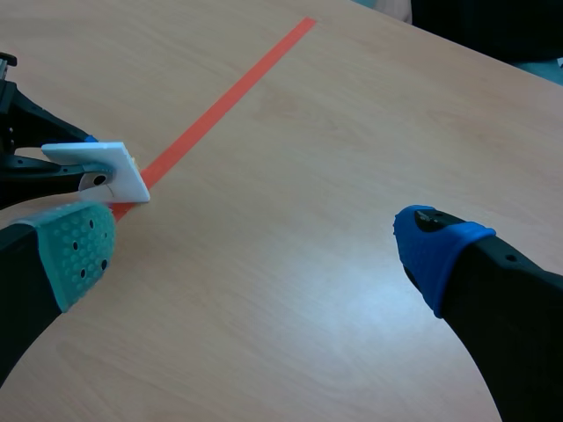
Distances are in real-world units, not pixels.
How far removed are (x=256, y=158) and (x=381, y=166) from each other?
14.1 cm

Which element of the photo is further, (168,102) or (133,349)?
(168,102)

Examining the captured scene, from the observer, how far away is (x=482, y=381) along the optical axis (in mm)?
282

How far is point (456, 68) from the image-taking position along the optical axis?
0.508 metres

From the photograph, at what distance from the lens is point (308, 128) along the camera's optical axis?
408 millimetres

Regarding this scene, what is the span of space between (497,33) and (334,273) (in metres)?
0.641

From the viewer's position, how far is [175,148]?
1.215 ft

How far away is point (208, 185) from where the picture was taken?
35.1cm

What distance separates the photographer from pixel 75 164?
0.856 feet

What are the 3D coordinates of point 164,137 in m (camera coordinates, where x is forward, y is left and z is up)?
(0.377, 0.135, 0.079)

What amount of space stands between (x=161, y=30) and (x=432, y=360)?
20.25 inches

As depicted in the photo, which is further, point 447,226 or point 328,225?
point 328,225

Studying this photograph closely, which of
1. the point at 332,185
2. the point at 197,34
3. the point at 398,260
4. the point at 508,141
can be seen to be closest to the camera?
the point at 398,260

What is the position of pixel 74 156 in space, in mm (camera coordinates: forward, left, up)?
(259, 162, 40)

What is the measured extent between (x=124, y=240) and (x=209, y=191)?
9.2 centimetres

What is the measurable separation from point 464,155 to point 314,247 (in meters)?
0.232

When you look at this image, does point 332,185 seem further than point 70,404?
Yes

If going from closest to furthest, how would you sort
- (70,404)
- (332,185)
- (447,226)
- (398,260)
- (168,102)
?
(447,226) < (70,404) < (398,260) < (332,185) < (168,102)

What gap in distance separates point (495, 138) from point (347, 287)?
0.971 feet

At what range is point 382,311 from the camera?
11.98 inches

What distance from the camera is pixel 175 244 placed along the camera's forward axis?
314 mm

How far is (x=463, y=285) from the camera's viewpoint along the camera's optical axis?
86 mm

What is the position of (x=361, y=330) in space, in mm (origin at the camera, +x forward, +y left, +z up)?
(294, -63, -104)
